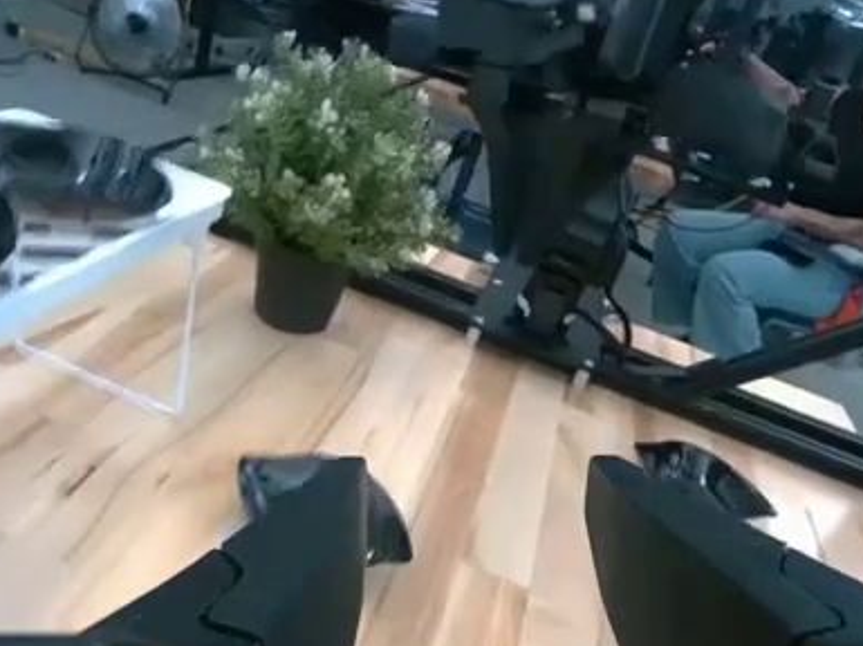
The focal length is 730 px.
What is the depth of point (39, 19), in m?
4.095
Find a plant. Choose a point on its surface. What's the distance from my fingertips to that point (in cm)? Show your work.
Where the fingertips would meet: at (482, 496), depth ≈ 11.0 cm
Plant: at (328, 149), depth ≈ 49.6 cm
Ahead = object depth - fingertip depth = 49.6 - 11.0 = 38.6 cm
Right of the fingertips ≈ -6.9 cm
Down from the fingertips ≈ -16.9 cm
Distance = √(ahead² + right² + down²) = √(38.6² + (-6.9)² + (-16.9)²) = 42.7 cm
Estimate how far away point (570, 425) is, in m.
0.607
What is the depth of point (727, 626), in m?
0.068
